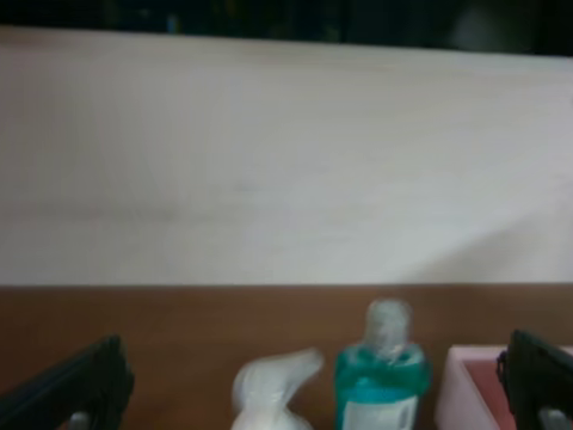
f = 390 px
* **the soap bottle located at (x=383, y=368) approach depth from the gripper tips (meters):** 0.143
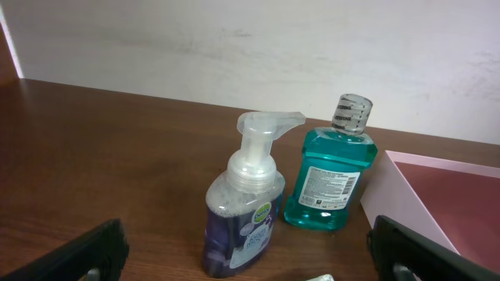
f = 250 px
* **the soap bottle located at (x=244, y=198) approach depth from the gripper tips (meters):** 0.093
